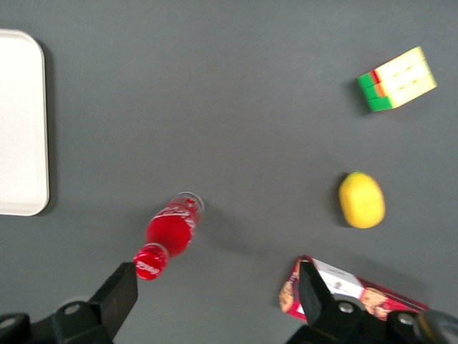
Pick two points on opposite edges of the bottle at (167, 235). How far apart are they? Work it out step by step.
Real size ≈ 5.1 cm
Opposite edges: (151, 219), (183, 251)
Apparent size = √((183 - 151)² + (251 - 219)²) = 45 px
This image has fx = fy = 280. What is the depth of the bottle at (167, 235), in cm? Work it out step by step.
Depth = focal length × real size / apparent size = 280 × 5.1 / 45 = 31.7 cm
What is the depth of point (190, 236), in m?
0.33
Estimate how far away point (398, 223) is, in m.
0.43
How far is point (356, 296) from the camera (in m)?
0.41
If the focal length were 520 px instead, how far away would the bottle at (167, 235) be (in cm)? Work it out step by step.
Depth = focal length × real size / apparent size = 520 × 5.1 / 45 = 58.9 cm
